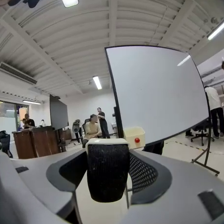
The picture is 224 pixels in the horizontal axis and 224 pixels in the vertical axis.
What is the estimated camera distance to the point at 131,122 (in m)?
0.520

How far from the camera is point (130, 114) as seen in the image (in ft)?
1.717

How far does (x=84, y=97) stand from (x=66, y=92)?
3.455ft

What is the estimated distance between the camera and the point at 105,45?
5.276ft

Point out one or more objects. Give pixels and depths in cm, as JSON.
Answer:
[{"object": "eraser", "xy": [106, 172], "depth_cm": 8.5}, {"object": "box", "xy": [134, 136], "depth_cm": 40.8}]

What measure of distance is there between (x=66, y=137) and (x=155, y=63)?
418.1 cm

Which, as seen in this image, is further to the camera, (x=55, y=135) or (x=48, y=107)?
(x=48, y=107)

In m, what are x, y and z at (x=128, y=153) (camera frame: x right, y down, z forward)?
(0.024, 0.057, 0.094)

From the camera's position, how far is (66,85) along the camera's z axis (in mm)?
2925

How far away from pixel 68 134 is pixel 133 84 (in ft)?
13.174

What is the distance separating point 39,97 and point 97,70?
11.261 ft

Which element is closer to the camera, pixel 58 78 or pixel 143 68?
pixel 143 68

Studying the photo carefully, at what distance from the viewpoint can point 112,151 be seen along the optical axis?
90 mm

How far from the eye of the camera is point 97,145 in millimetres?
90

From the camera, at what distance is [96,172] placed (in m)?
0.084

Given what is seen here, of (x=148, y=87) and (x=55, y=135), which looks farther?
(x=55, y=135)

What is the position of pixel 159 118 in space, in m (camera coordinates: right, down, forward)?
(0.373, 0.051, 0.525)

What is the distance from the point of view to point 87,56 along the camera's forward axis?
1845mm
